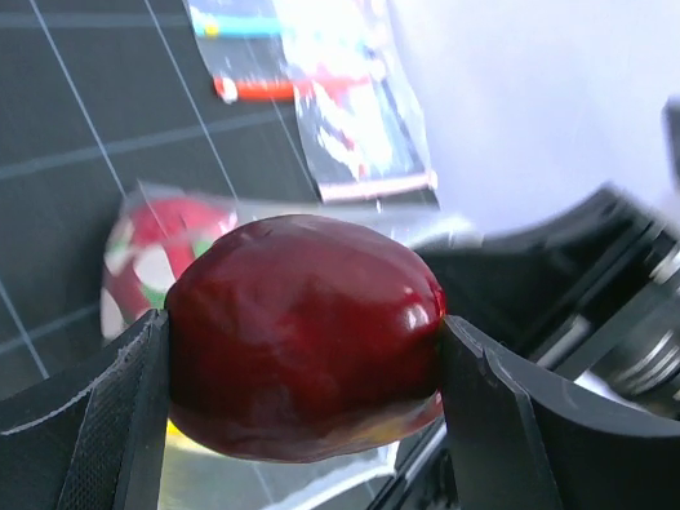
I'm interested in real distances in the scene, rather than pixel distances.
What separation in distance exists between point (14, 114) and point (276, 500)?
14.18 inches

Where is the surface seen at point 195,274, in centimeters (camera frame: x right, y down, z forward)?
(-3.8, 0.5, 13.2)

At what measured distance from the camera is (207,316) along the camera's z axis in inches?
4.88

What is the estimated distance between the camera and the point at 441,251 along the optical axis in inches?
10.08

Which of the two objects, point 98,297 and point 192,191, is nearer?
point 98,297

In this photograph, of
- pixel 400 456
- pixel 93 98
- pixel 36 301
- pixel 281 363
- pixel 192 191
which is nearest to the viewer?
pixel 281 363

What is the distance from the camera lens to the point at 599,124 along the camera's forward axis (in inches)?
25.39

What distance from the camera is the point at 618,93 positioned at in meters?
0.622

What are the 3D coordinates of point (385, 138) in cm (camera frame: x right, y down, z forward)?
(5.9, -15.3, 67.4)

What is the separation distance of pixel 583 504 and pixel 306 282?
7.5cm

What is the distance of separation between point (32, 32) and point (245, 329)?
0.373 m

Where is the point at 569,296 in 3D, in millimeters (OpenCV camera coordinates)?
(103, 19, 230)

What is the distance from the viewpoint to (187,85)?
464 mm

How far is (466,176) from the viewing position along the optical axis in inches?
30.21

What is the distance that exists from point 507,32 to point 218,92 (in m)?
0.408

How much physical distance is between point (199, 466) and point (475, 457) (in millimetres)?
325

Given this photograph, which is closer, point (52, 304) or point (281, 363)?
point (281, 363)

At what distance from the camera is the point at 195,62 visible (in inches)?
18.80

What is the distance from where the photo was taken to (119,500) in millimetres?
90

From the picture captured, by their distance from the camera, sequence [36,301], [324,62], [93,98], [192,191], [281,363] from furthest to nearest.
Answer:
[324,62], [192,191], [93,98], [36,301], [281,363]

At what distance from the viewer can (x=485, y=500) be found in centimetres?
10.1

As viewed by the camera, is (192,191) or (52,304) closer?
(52,304)
